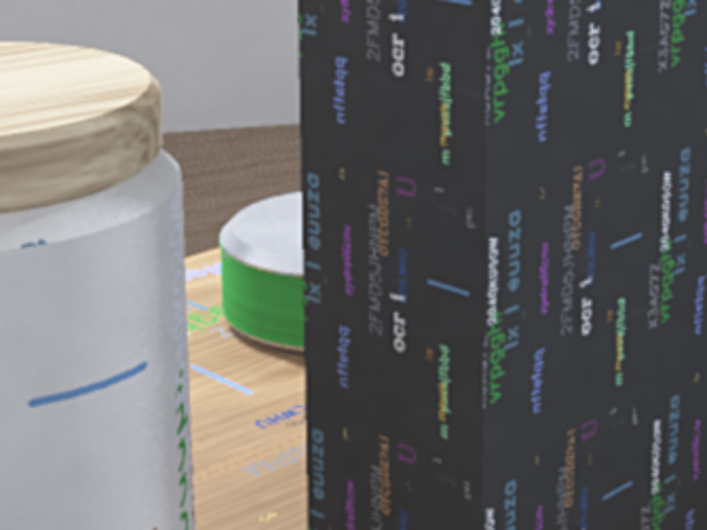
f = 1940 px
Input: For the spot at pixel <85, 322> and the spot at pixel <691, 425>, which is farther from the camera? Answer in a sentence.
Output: Checking the spot at pixel <85, 322> against the spot at pixel <691, 425>, the farther from the camera turns out to be the spot at pixel <691, 425>.
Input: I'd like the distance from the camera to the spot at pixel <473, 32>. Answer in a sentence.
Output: The depth at the spot at pixel <473, 32> is 409 mm.
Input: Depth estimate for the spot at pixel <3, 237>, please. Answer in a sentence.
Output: From the viewpoint of this photo, the spot at pixel <3, 237> is 352 mm away.
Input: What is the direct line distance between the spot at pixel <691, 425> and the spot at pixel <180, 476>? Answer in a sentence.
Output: A straight line from the spot at pixel <691, 425> to the spot at pixel <180, 476> would be 161 mm long.
